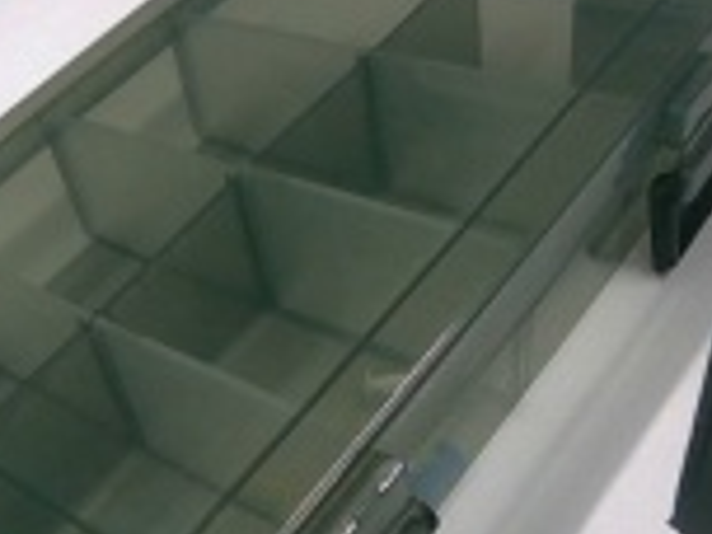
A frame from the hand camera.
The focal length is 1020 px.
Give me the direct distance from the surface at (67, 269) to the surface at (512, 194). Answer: As the crow flies, the surface at (67, 269) to the surface at (512, 194) is 12.8 cm.
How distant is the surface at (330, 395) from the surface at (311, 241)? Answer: The surface at (330, 395) lies at a distance from the surface at (311, 241) of about 5.9 cm.
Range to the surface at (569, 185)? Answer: In this image, the depth of the surface at (569, 185) is roughly 19.9 cm.
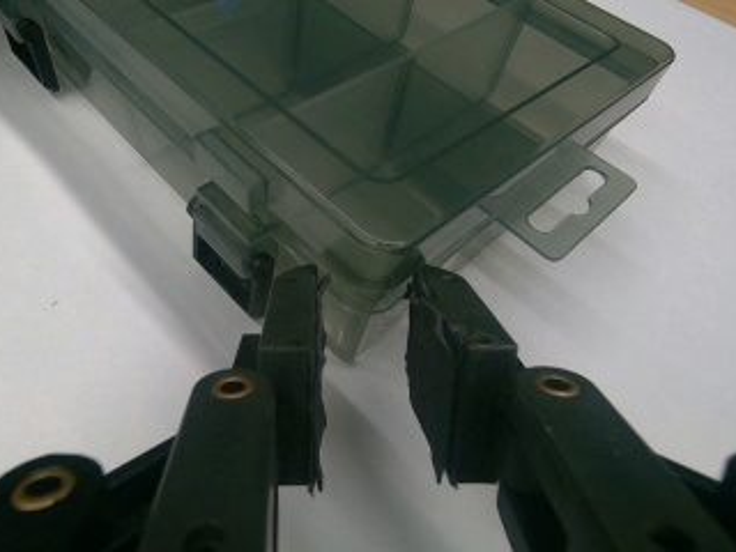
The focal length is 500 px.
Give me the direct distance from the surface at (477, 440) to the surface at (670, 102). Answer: As the crow flies, the surface at (477, 440) to the surface at (670, 102) is 21.8 cm.
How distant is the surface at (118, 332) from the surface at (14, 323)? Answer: The surface at (118, 332) lies at a distance from the surface at (14, 323) of about 2.7 cm.
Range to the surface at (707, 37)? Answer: In this image, the depth of the surface at (707, 37) is roughly 27.0 cm.
